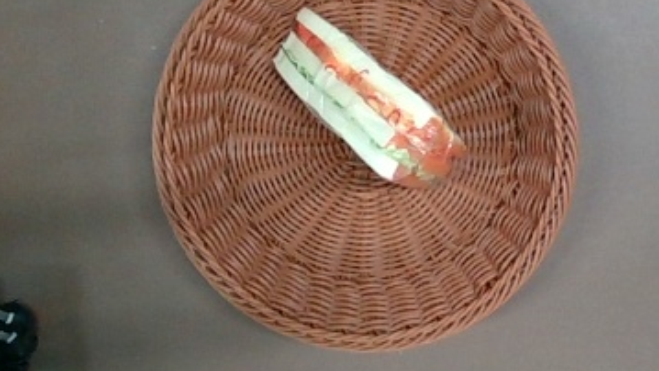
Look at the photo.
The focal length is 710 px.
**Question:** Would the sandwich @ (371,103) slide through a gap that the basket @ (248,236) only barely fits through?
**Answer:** yes

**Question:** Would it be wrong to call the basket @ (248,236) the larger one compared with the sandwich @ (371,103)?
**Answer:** no

